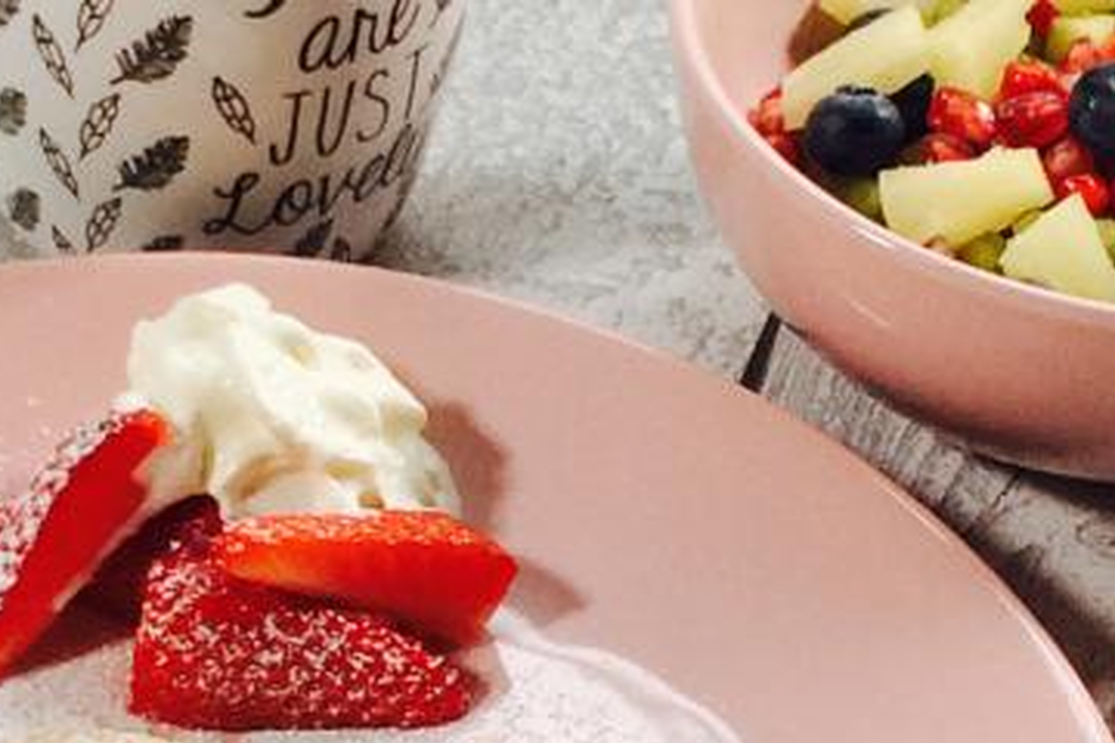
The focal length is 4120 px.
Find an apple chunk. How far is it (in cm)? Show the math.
Position in the image: (964, 196)
Edges: (884, 212), (1045, 181)
Apparent size = √((1045 − 884)² + (212 − 181)²) = 164 px
True size ≈ 2.1 cm
Distance from the camera = focal length × true size ÷ apparent size = 4120 × 2.1 ÷ 164 = 52.8 cm
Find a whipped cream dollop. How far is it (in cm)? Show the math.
Position in the image: (283, 410)
Edges: (131, 335), (459, 499)
Apparent size = √((459 − 131)² + (499 − 335)²) = 367 px
True size ≈ 4.7 cm
Distance from the camera = focal length × true size ÷ apparent size = 4120 × 4.7 ÷ 367 = 52.8 cm
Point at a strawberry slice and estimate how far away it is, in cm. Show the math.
Position in the image: (277, 657)
Edges: (140, 633), (472, 698)
Apparent size = √((472 − 140)² + (698 − 633)²) = 338 px
True size ≈ 4.3 cm
Distance from the camera = focal length × true size ÷ apparent size = 4120 × 4.3 ÷ 338 = 52.4 cm
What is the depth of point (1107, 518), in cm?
57.6
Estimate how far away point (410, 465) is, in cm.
53.9
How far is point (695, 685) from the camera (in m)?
0.534
